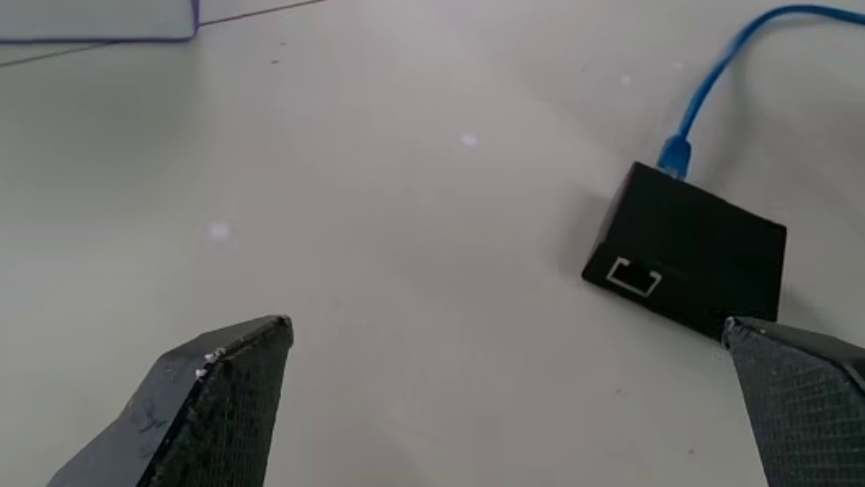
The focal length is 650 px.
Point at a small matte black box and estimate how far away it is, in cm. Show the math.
Position in the image: (686, 254)
Endpoints: (606, 218), (779, 296)
Size in pixels = √((779 − 606)² + (296 − 218)²) = 190 px
Real size ≈ 5.7 cm
Depth = focal length × real size ÷ size in pixels = 650 × 5.7 ÷ 190 = 19.5 cm
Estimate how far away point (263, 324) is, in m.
0.090
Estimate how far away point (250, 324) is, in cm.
9.2
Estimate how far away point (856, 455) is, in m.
0.068
